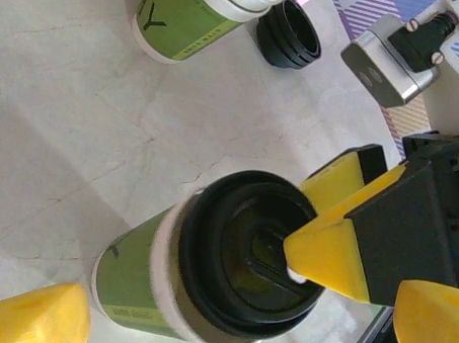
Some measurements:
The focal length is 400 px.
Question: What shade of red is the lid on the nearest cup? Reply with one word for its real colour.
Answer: Black

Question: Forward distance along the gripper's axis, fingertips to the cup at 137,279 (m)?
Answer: Approx. 0.089 m.

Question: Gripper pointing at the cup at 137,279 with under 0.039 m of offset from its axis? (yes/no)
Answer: no

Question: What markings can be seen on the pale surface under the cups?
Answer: It has thin, reddish-brown lines running across it like veins or cracks.

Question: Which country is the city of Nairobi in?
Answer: Nairobi is in Kenya.

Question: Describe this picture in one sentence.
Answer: Yellow and black gripper parts are at a black-lidded green cup on a pale surface, with another green cup, a loose black piece and a silver and black device nearby.

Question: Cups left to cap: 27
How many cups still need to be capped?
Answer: 27 cups

